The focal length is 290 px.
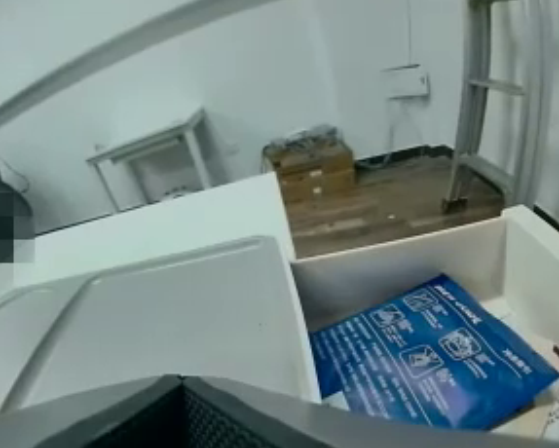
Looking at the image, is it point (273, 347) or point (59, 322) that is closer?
point (273, 347)

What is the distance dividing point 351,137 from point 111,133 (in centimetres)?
189.8

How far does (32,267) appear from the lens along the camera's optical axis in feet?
1.308

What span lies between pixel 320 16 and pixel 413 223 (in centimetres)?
142.1

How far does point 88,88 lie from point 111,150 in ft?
2.666

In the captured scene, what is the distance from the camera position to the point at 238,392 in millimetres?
92

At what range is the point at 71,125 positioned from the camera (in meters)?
2.017

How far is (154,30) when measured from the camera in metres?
1.775

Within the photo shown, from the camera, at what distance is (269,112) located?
2185 mm

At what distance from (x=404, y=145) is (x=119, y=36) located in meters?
2.229

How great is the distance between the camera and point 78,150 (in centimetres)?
214.2

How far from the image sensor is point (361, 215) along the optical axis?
183.7 centimetres

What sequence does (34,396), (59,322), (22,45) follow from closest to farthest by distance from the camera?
(34,396)
(59,322)
(22,45)

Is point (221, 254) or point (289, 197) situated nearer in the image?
point (221, 254)

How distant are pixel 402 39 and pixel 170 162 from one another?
1959mm

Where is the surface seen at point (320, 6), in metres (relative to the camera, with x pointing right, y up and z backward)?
(0.352, 1.419, -1.783)

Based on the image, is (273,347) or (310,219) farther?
(310,219)

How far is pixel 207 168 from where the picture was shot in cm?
236.9

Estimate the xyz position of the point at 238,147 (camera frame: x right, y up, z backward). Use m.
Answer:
(-0.305, 0.612, -2.306)

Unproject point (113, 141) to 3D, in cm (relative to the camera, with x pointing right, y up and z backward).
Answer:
(-134.3, 72.2, -214.7)

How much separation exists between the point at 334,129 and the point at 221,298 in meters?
2.132

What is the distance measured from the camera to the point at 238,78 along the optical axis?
6.700 feet

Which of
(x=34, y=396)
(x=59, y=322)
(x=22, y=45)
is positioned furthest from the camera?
(x=22, y=45)
